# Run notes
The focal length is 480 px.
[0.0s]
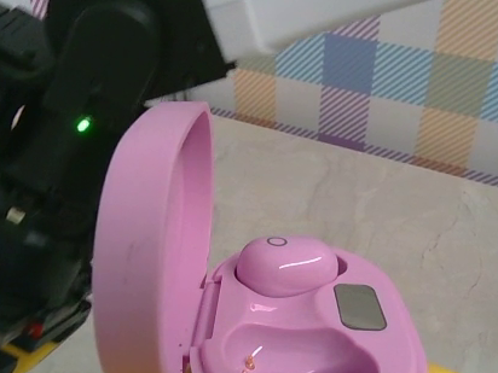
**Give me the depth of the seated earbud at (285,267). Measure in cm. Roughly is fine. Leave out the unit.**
9

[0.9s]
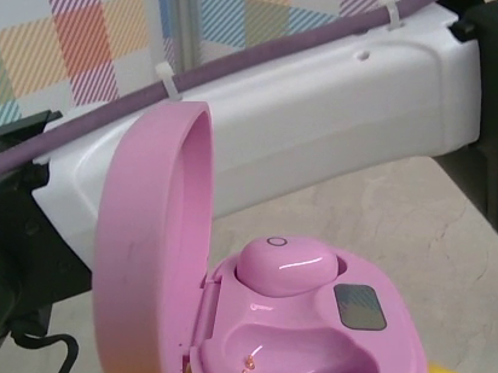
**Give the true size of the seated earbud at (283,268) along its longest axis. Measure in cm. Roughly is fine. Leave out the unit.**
2

